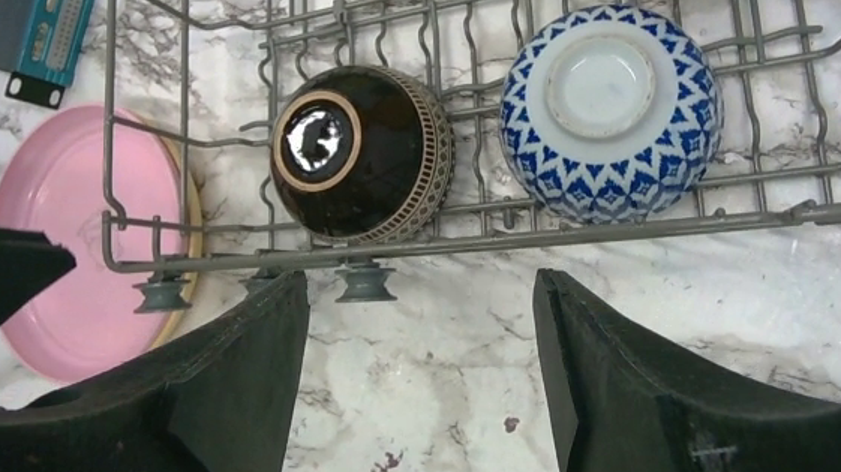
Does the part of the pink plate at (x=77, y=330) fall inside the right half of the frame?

no

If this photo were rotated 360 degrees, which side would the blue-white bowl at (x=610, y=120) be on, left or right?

right

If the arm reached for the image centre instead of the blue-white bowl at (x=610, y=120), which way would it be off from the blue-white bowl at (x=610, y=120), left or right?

left

